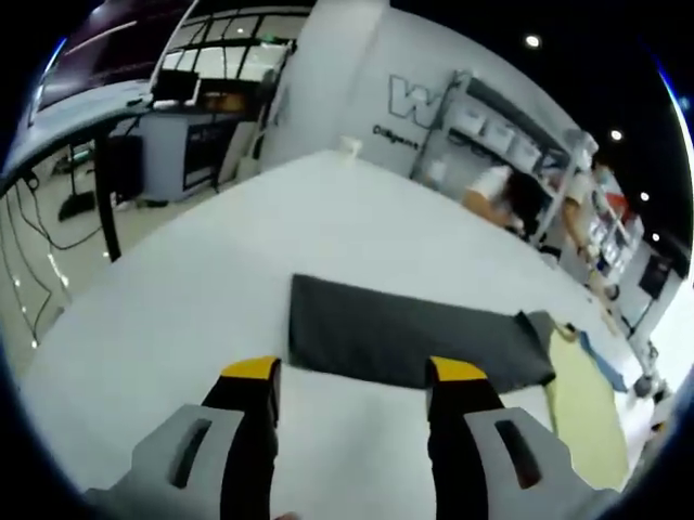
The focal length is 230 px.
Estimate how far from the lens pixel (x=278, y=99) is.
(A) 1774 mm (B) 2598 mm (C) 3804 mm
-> (A) 1774 mm
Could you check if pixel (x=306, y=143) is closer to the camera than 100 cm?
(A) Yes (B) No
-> (B) No
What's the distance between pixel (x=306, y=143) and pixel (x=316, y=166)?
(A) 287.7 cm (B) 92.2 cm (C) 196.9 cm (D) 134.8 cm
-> (C) 196.9 cm
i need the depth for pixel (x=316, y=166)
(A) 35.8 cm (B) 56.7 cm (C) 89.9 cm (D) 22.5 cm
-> (B) 56.7 cm
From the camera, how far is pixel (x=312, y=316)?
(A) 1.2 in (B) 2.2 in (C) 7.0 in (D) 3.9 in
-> (C) 7.0 in
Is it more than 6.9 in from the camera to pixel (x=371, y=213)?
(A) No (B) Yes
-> (B) Yes
